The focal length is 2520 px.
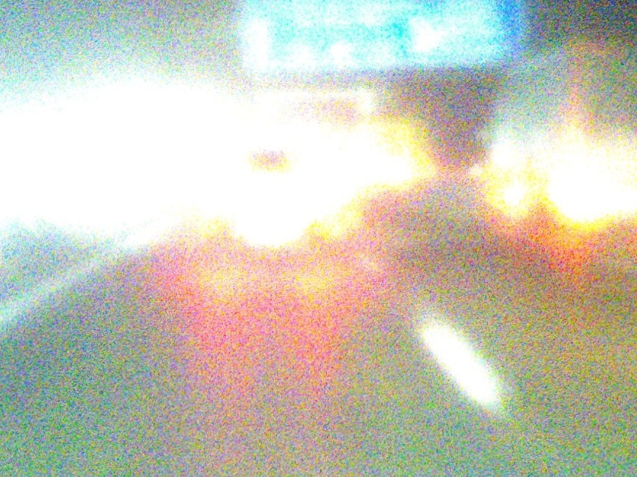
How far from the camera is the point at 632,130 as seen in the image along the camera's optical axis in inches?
2010

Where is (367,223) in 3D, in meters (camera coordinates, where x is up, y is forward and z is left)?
(0.20, 33.05, -0.64)

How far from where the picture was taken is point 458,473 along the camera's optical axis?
12.2 m

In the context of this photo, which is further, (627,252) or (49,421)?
(627,252)

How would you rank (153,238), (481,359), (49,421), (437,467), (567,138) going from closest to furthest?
(437,467) < (49,421) < (481,359) < (153,238) < (567,138)

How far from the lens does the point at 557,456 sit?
42.1ft

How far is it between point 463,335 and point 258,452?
815 cm

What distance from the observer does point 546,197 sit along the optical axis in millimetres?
61854

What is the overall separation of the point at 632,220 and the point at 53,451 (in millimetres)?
39501

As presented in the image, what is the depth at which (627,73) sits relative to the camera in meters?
51.0

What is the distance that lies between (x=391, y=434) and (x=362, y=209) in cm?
1943

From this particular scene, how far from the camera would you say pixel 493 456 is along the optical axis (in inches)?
482

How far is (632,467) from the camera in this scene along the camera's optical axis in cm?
1246

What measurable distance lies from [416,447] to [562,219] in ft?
127

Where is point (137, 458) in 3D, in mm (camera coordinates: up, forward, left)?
(-1084, 12507, 901)

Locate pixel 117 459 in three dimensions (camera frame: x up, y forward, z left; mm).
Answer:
(-1076, 12377, 984)

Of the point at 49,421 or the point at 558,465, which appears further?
the point at 49,421

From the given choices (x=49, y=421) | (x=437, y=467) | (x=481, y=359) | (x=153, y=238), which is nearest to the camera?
(x=437, y=467)

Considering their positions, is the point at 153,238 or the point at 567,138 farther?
the point at 567,138

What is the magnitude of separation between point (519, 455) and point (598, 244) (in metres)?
38.8

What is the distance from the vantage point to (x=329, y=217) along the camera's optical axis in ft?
109

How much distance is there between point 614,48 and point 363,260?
19.2 metres

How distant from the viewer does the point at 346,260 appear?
33.0m
